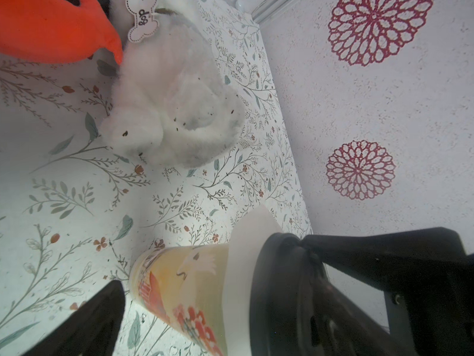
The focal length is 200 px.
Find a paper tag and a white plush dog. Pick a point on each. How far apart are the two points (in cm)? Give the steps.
Paper tag: at (149, 24), depth: about 19.6 cm
White plush dog: at (175, 120), depth: about 17.1 cm
Difference in the image plane: about 10.0 cm
Depth difference = 19.6 - 17.1 = 2.5 cm
Distance = sqrt(difference in the image plane^2 + depth difference^2) = sqrt(10.0^2 + 2.5^2) = 10.3 cm
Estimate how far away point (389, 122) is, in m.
0.530
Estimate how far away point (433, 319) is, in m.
0.112
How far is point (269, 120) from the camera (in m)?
0.526
